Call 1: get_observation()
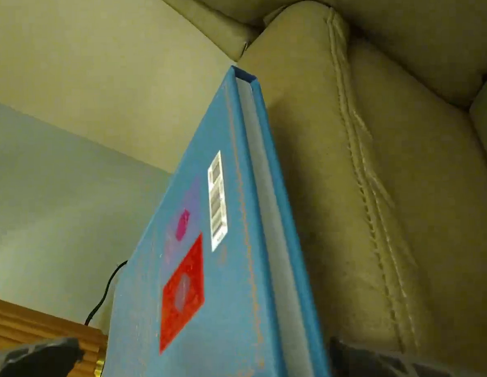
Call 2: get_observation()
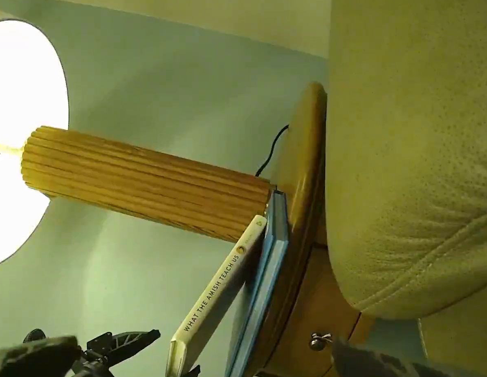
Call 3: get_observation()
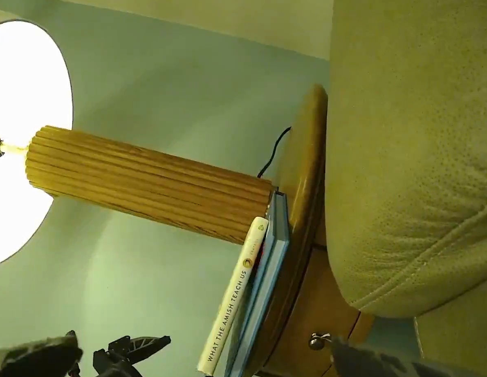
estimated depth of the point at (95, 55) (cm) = 130
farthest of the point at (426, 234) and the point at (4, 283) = point at (4, 283)
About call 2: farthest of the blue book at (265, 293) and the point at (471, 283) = blue book at (265, 293)
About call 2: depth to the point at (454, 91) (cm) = 14
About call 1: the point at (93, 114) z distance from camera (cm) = 122
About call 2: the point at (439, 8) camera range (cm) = 16
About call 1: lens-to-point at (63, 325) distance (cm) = 53
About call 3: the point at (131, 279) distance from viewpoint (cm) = 95
